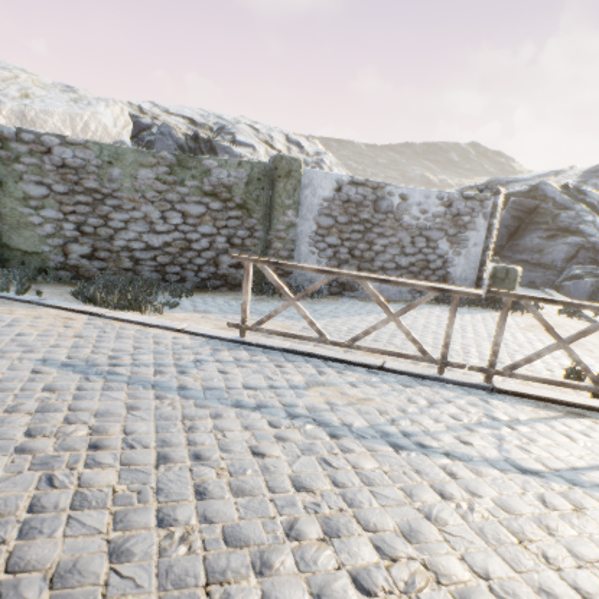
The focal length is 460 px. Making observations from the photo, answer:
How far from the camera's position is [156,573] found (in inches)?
88.2

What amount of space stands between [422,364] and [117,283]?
6239mm

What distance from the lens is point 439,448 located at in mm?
4044

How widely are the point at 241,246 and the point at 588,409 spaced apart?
809 cm

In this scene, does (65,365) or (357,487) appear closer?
(357,487)

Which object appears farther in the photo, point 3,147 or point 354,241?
point 354,241

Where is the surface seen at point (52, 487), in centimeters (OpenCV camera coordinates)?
(-163, 124, 289)

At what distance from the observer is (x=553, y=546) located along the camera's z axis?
9.18 ft

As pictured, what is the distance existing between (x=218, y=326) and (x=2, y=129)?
6.18 meters

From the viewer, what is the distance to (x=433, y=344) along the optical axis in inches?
317

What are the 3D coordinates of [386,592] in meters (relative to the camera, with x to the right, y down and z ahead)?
(0.46, 1.56, 2.27)

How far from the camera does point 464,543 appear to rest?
2.74 meters

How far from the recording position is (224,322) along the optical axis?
8.03 m

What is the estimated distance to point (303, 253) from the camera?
1187cm

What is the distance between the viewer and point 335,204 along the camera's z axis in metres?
11.9

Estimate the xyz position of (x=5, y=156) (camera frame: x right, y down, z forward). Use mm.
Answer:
(-5892, -2785, 9688)

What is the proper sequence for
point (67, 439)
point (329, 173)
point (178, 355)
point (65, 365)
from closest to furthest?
point (67, 439)
point (65, 365)
point (178, 355)
point (329, 173)

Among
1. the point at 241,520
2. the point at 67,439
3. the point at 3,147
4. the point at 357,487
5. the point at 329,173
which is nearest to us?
the point at 241,520

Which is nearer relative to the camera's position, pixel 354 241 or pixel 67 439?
pixel 67 439

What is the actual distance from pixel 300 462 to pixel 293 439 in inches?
15.6

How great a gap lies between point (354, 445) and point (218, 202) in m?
8.27

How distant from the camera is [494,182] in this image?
3065cm

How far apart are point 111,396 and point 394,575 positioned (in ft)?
10.5
